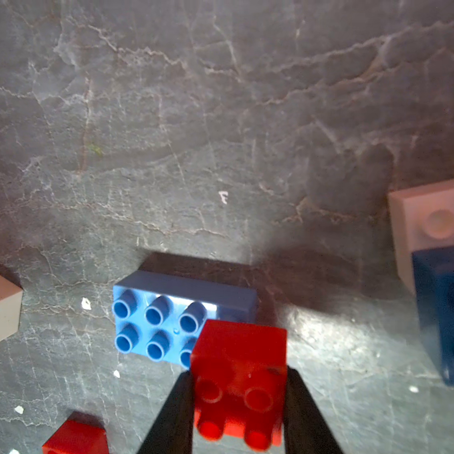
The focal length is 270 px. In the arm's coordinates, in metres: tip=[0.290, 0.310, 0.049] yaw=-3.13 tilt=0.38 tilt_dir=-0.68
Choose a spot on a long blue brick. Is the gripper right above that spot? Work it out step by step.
Long blue brick: at (160, 316)
Going straight down, the gripper lands at: (233, 389)
Offset right in the image ≈ -0.036 m
Offset up in the image ≈ 0.013 m
Image right, in the arm's axes = (cos(yaw), sin(yaw)) = (cos(-3.13), sin(-3.13)) = (-1.000, -0.012)
Image up, in the arm's axes = (-sin(yaw), cos(yaw)) = (0.012, -1.000)
Move = offset right × image right + offset up × image up = -0.036 × (-1.000, -0.012) + 0.013 × (0.012, -1.000) = (0.036, -0.013) m
Goal = tip + move = (0.290, 0.310) + (0.036, -0.013) = (0.326, 0.297) m
Distance to move = √(0.036² + (-0.013)²) = 0.038 m
Lined up (within 0.02 m)? 0.038 ≥ 0.02, so no
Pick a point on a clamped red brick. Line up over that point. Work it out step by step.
Clamped red brick: at (239, 354)
Going straight down, the gripper lands at: (233, 389)
Offset right in the image ≈ 0.003 m
Offset up in the image ≈ 0.015 m
Image right, in the arm's axes = (cos(yaw), sin(yaw)) = (cos(-3.13), sin(-3.13)) = (-1.000, -0.012)
Image up, in the arm's axes = (-sin(yaw), cos(yaw)) = (0.012, -1.000)
Move = offset right × image right + offset up × image up = 0.003 × (-1.000, -0.012) + 0.015 × (0.012, -1.000) = (-0.003, -0.015) m
Goal = tip + move = (0.290, 0.310) + (-0.003, -0.015) = (0.287, 0.295) m
Distance to move = √((-0.003)² + (-0.015)²) = 0.015 m
Lined up before moving (within 0.02 m)? 0.015 < 0.02, so yes
